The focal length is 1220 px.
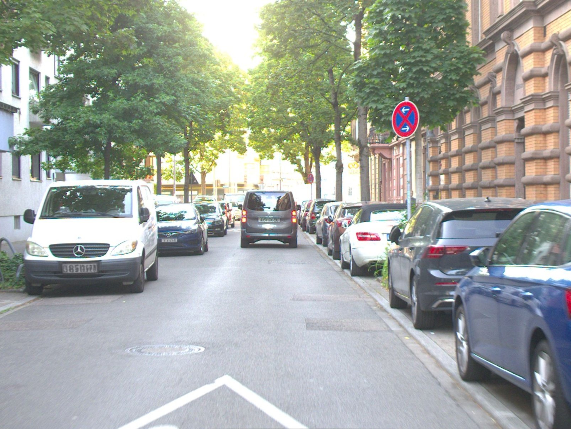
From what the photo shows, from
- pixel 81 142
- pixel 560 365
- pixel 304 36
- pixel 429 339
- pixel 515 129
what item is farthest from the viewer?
pixel 304 36

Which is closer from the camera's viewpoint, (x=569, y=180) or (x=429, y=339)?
(x=429, y=339)

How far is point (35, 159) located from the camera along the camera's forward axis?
139 feet

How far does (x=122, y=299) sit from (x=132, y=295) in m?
0.74

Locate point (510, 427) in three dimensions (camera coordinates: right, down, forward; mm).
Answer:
(1478, 1383, 8029)

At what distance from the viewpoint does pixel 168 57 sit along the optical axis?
3480 centimetres

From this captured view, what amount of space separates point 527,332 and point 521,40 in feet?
77.4

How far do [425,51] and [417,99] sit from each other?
2.96 feet

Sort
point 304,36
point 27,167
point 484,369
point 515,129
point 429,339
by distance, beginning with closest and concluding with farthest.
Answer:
1. point 484,369
2. point 429,339
3. point 515,129
4. point 304,36
5. point 27,167

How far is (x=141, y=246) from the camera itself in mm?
19263

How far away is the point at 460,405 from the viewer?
29.3ft

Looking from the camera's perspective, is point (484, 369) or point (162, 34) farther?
point (162, 34)

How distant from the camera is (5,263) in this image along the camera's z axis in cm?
2122

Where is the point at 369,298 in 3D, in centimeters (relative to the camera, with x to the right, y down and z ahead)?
(127, 126, 1852)

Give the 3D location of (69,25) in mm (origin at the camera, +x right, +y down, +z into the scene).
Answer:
(-4148, -3601, 23542)

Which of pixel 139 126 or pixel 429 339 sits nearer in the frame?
pixel 429 339

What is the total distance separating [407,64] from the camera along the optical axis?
21104mm

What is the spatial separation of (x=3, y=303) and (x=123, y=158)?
19979mm

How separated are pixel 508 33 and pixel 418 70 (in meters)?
12.7

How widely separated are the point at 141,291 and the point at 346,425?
1189 cm

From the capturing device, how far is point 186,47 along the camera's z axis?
35641 millimetres

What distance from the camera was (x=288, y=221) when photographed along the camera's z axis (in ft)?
128

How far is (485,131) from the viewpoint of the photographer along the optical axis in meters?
38.7
